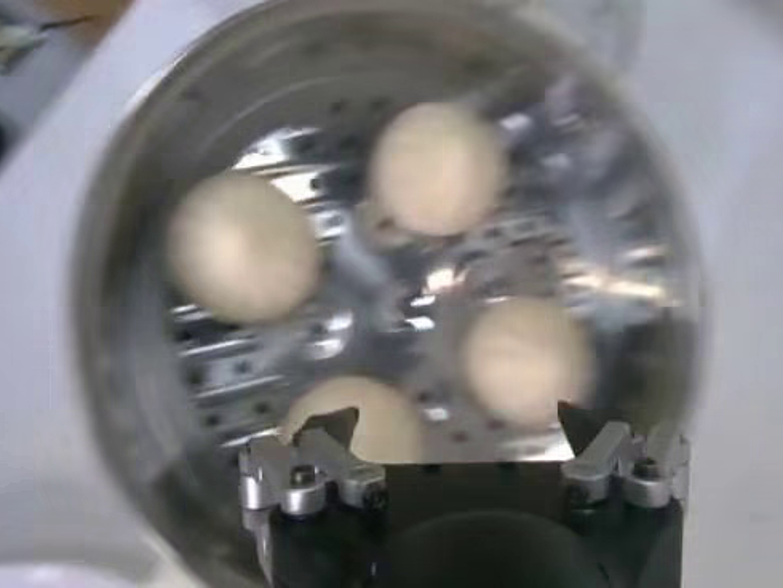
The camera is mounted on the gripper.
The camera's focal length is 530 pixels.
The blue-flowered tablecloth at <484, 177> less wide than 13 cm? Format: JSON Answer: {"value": null}
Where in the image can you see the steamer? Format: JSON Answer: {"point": [107, 240]}
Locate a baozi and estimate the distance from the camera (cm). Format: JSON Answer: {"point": [438, 166], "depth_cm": 28.4}
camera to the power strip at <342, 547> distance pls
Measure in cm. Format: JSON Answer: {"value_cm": null}
